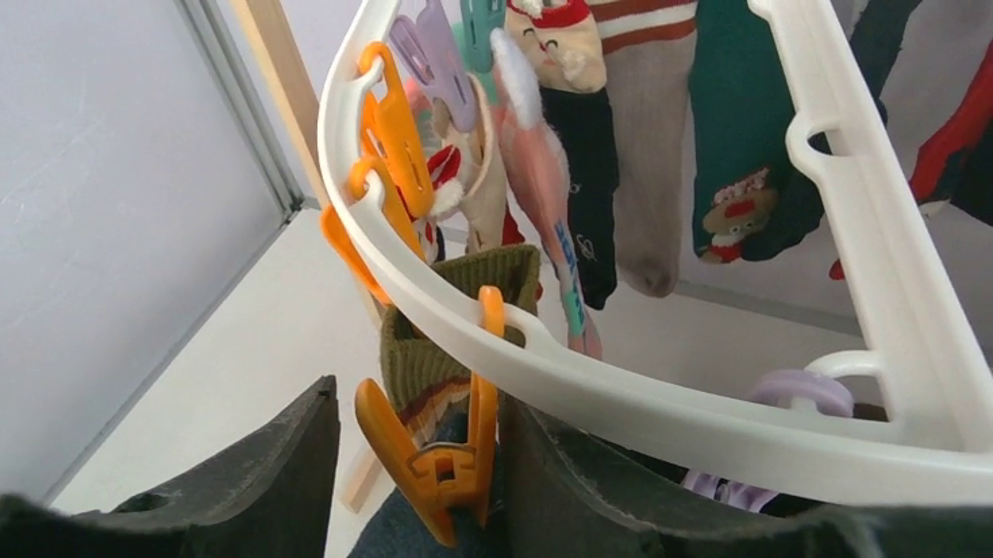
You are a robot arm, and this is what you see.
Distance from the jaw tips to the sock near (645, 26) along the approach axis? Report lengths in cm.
Estimated 27.3 centimetres.
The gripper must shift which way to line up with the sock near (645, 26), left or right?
From what I can see, right.
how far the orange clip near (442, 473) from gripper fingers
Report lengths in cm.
2.2 centimetres, roughly.
